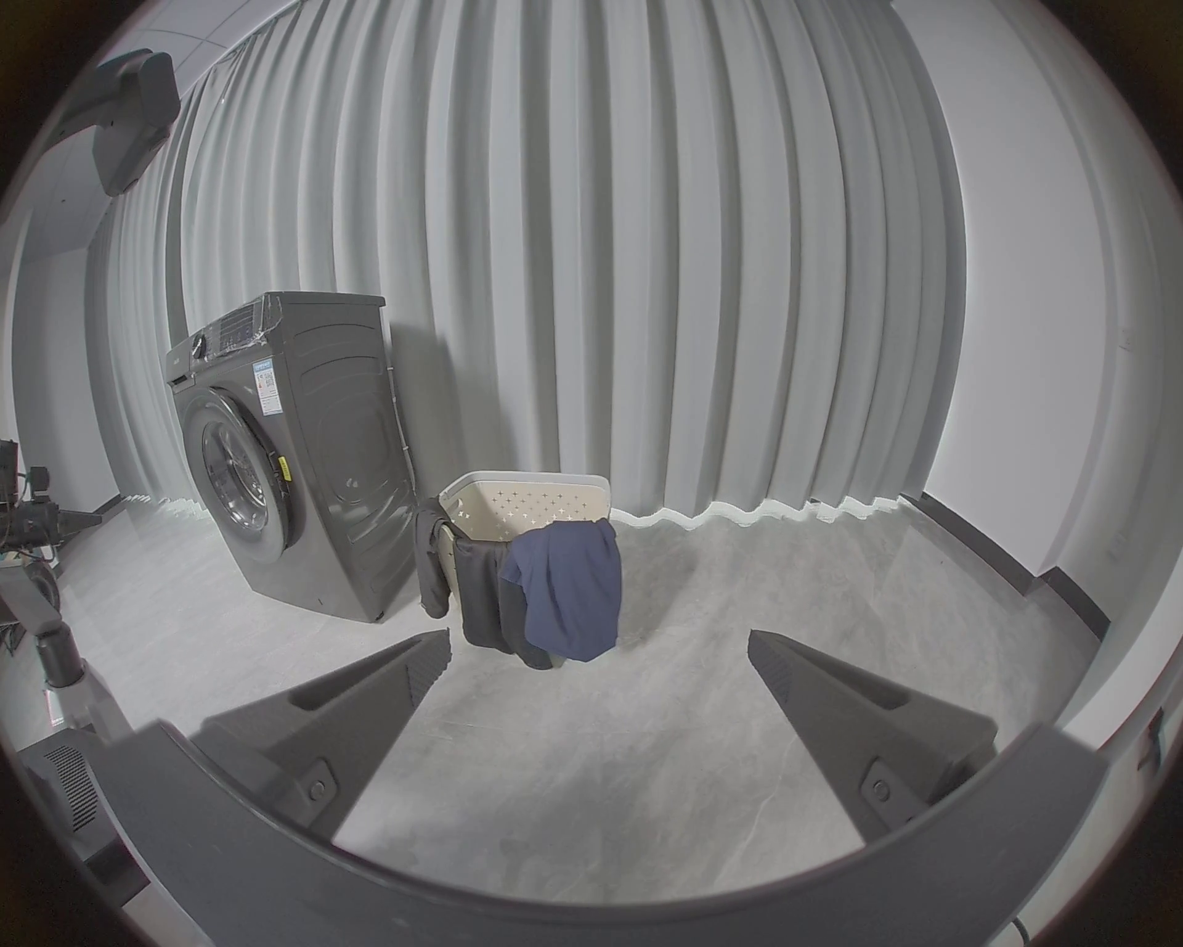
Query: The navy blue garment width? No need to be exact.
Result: 7 in
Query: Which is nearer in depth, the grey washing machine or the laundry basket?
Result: The grey washing machine
